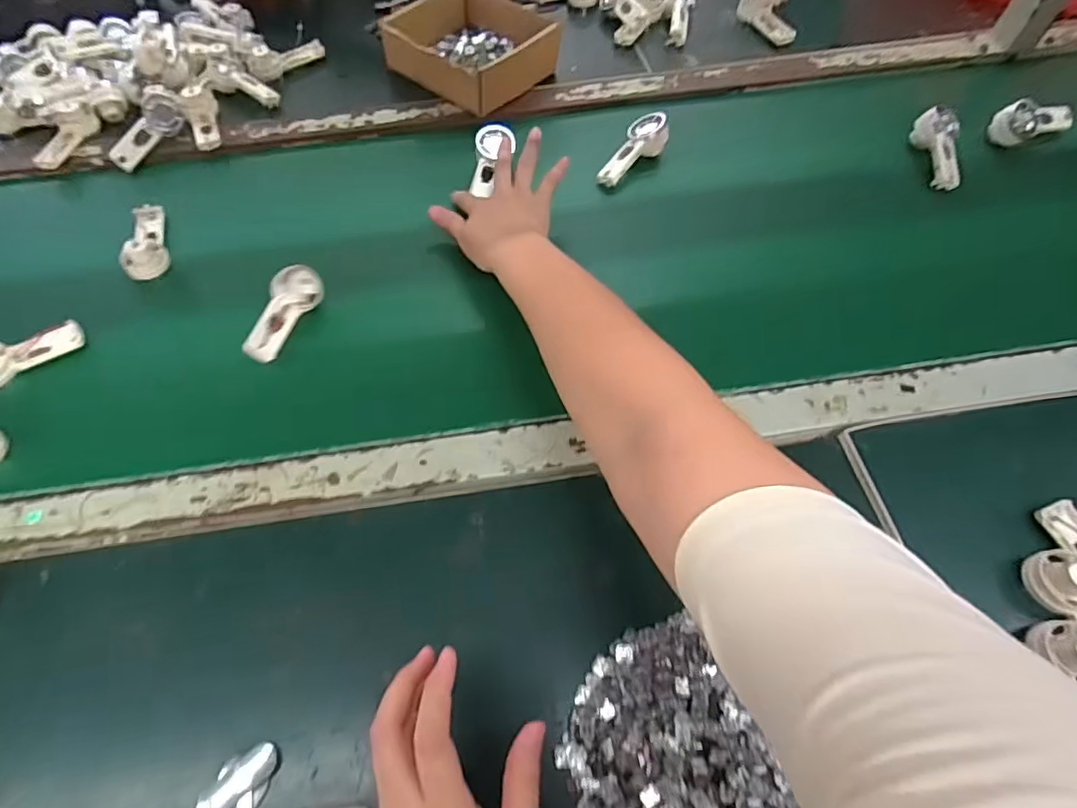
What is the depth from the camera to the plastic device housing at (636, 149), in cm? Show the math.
Edge pixels: (663, 111), (609, 191)
Real size across the line of sight ≈ 10.2 cm
Apparent size = √((663 - 609)² + (191 - 111)²) = 97 px
Focal length ≈ 580 px
Depth = focal length · real size / apparent size = 580 · 10.2 / 97 = 61.0 cm
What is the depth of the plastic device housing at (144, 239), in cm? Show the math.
Edge pixels: (144, 205), (144, 282)
Real size across the line of sight ≈ 7.6 cm
Apparent size = 282 - 205 = 77 px
Depth = focal length · real size / apparent size = 580 · 7.6 / 77 = 57.2 cm
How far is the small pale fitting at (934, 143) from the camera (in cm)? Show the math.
Edge pixels: (935, 105), (937, 191)
Real size across the line of sight ≈ 9.0 cm
Apparent size = √((937 - 935)² + (191 - 105)²) = 86 px
Depth = focal length · real size / apparent size = 580 · 9.0 / 86 = 60.7 cm
